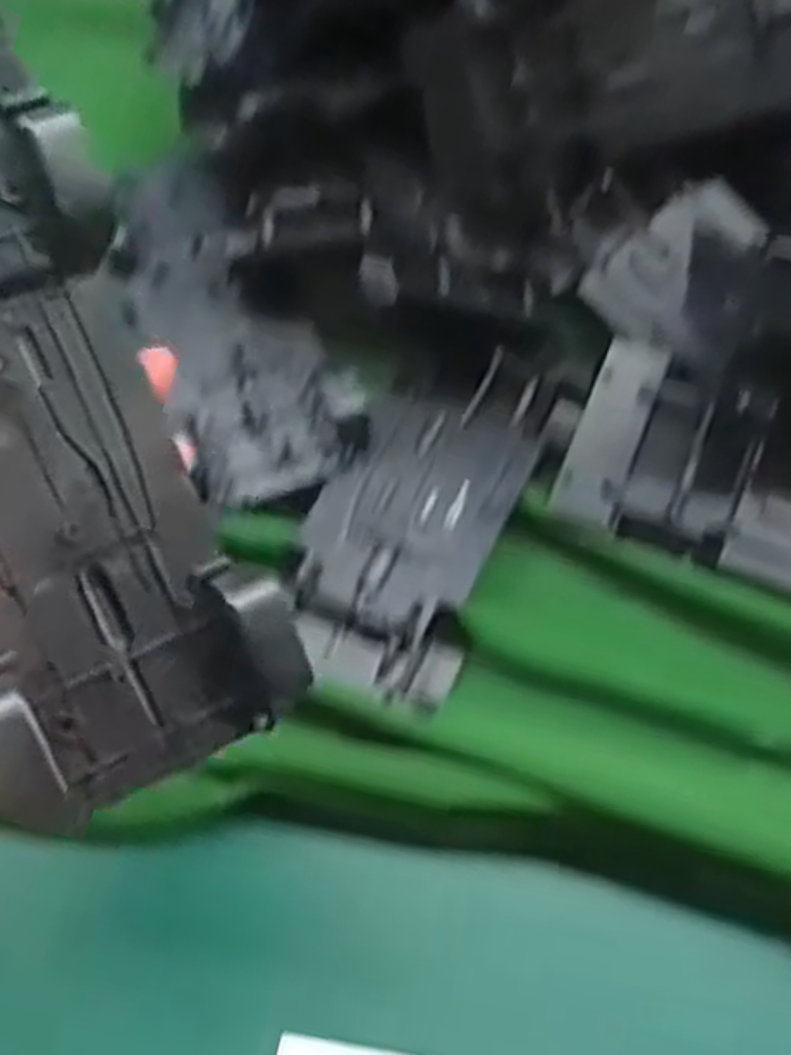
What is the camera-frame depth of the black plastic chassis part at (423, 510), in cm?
42.5
